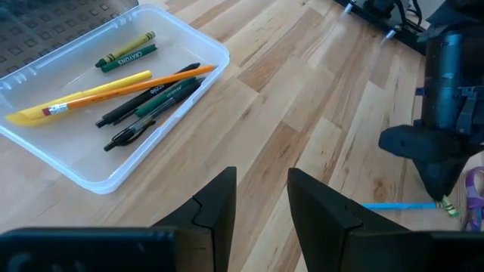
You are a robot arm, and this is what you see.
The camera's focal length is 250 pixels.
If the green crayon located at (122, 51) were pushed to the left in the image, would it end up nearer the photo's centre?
no

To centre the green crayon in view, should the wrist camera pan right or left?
left

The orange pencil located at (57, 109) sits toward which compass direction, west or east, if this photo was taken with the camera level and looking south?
east

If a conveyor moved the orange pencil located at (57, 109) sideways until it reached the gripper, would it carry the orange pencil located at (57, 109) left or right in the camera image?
right

